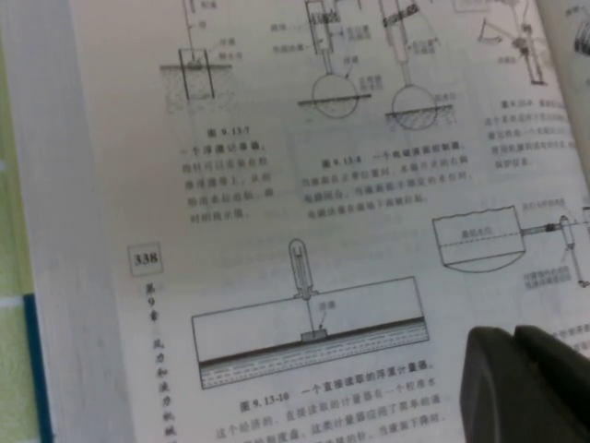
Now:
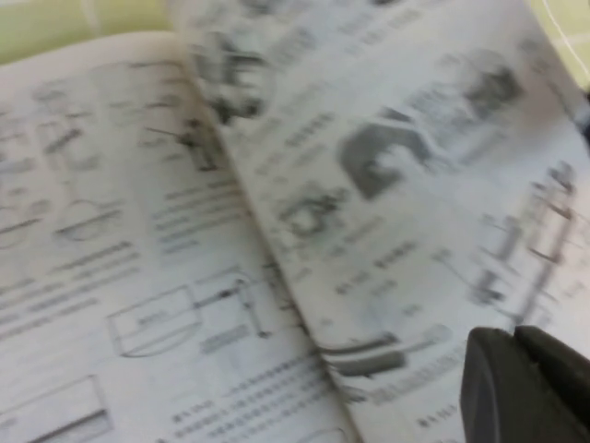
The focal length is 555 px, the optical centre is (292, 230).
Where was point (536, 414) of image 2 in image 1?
on the gripper
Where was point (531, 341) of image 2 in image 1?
on the gripper
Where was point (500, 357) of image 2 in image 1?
on the gripper
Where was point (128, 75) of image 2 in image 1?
out of view
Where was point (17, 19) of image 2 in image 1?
out of view
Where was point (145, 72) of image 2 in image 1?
out of view
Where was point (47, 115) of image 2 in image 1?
out of view
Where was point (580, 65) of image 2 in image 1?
out of view
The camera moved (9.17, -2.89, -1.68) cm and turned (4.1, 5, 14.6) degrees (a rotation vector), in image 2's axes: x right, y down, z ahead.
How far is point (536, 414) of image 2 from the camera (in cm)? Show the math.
Same point in image 1: it moves with the camera, so can't triangulate
Depth by eye ≈ 7.8 cm
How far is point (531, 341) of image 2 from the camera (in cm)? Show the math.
Same point in image 1: it moves with the camera, so can't triangulate
Depth by eye ≈ 10.2 cm
